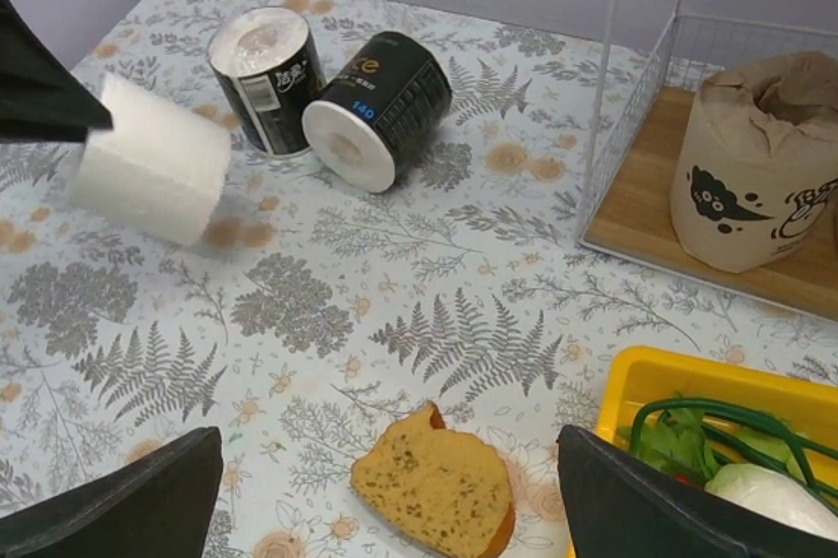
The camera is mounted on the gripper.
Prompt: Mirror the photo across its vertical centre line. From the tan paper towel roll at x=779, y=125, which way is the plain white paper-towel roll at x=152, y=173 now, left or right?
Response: right

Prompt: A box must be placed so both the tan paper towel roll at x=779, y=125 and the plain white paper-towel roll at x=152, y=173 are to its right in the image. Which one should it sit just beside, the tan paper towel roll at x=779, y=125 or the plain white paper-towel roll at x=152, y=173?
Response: the plain white paper-towel roll

